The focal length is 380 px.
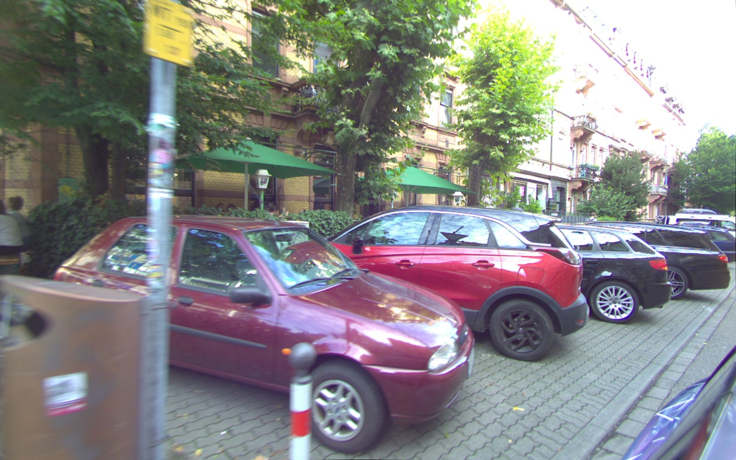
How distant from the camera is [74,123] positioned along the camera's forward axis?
4.45m

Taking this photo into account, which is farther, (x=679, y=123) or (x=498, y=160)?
(x=679, y=123)

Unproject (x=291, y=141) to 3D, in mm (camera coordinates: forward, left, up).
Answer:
(12745, 2383, 2709)

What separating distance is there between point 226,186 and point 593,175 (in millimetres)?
27711

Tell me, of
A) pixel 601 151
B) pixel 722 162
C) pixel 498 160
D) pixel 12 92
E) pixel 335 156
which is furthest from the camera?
pixel 722 162

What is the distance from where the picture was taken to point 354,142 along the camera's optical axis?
10071 mm

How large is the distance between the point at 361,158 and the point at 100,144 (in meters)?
6.15

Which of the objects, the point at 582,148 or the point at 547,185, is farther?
the point at 582,148

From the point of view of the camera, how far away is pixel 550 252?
402 cm

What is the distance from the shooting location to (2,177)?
8825 millimetres

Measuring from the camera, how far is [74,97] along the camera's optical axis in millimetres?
4076

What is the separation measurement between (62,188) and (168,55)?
9551 millimetres

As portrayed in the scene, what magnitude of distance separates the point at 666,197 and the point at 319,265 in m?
56.1

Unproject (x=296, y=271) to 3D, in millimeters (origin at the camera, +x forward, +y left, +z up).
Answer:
(4152, 723, -479)

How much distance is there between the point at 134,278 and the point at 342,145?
278 inches

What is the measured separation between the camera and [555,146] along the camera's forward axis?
26224mm

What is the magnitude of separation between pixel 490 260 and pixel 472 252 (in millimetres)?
217

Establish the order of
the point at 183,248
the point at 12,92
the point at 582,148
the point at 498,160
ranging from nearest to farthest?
the point at 183,248 → the point at 12,92 → the point at 498,160 → the point at 582,148

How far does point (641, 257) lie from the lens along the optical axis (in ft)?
18.4

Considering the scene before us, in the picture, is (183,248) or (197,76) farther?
(183,248)

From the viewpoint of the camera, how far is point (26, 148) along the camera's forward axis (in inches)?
280

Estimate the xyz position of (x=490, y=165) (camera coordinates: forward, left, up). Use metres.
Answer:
(13.96, -4.67, 2.11)

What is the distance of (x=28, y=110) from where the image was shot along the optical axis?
457 centimetres
